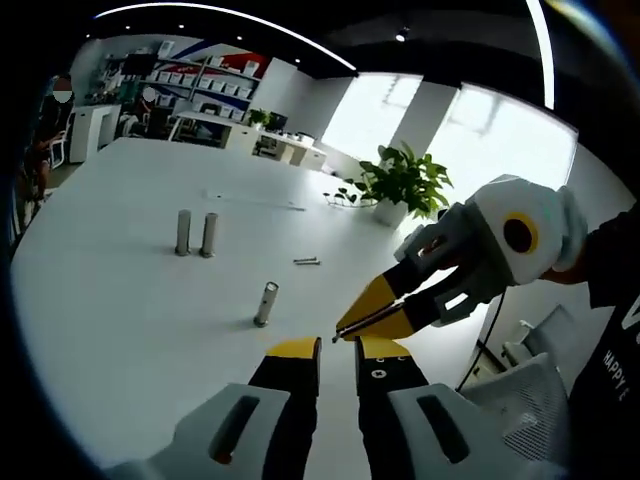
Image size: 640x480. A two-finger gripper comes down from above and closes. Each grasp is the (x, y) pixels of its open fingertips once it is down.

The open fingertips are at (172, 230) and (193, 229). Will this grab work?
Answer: Yes

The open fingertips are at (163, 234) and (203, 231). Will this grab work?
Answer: No

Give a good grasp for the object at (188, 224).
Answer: [[170, 236], [196, 227]]

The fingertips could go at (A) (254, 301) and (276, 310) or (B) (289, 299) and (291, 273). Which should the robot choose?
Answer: A

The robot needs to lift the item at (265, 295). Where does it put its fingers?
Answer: [[248, 291], [284, 318]]

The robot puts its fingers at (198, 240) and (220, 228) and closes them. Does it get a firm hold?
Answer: Yes

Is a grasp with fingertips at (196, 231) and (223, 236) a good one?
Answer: Yes

